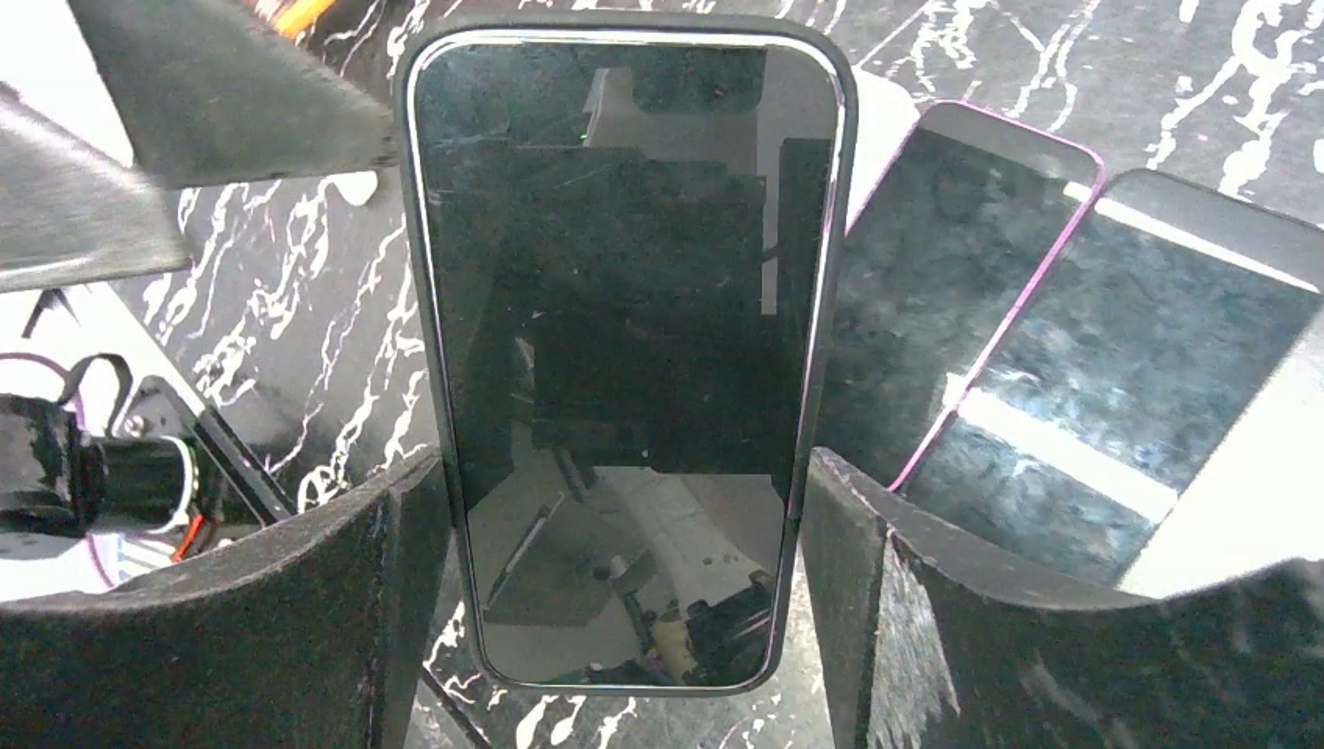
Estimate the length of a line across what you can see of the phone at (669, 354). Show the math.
Real span ≈ 7.2 cm
Edges: (428, 346), (820, 360)
Span in pixels = sqrt((820 - 428)^2 + (360 - 346)^2) = 392 px
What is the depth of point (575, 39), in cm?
10.0
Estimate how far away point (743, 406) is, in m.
0.128
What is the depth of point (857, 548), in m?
0.103
